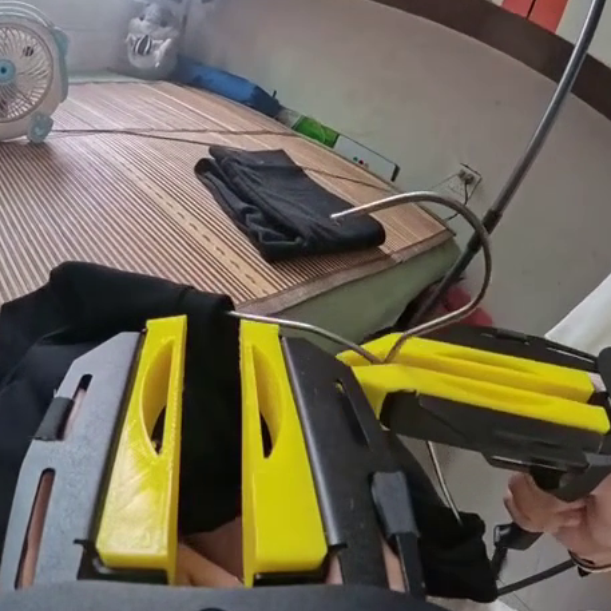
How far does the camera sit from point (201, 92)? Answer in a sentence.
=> Point (201, 92) sits about 1.72 m away.
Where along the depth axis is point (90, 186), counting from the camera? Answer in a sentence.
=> That's 0.67 m.
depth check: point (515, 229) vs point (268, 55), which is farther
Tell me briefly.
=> Point (268, 55), I'd say.
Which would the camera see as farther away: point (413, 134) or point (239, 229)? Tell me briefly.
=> Probably point (413, 134).
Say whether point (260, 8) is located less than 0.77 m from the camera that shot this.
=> No
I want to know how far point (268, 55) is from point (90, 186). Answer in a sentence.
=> I get 1.62 m.
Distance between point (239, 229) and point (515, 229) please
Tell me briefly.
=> About 1.32 m apart.
